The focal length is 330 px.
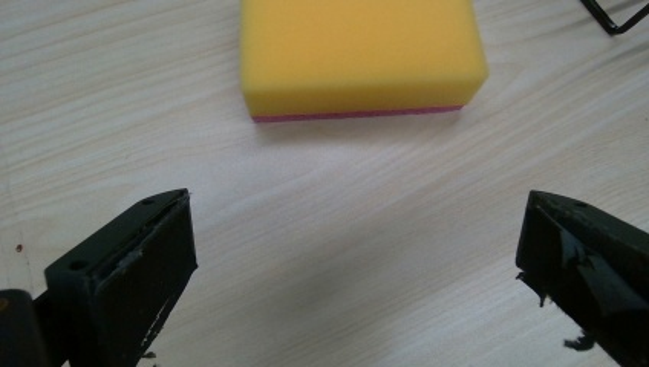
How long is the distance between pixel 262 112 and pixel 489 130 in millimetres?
115

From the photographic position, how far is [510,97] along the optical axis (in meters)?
0.177

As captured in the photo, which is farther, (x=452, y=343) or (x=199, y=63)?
(x=199, y=63)

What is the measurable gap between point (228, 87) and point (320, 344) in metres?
0.133

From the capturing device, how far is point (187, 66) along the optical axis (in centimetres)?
17.9

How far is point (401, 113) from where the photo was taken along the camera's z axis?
0.170m

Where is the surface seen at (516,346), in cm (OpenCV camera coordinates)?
(8.2, 7.0, 14.1)

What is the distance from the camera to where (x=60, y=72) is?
0.176 m

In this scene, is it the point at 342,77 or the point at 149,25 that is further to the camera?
the point at 149,25

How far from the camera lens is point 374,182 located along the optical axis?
0.161 metres

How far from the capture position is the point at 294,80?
0.142 meters

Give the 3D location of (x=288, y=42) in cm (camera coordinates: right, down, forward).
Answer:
(-1.6, -6.3, 14.6)

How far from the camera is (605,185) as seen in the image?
0.535ft

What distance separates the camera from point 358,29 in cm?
14.8

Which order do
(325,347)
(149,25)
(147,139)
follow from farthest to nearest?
(149,25)
(147,139)
(325,347)

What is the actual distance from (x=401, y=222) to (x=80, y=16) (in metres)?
0.211

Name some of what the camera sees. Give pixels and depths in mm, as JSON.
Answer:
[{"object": "sponge", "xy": [360, 52], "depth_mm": 145}]

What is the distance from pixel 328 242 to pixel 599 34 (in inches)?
7.70
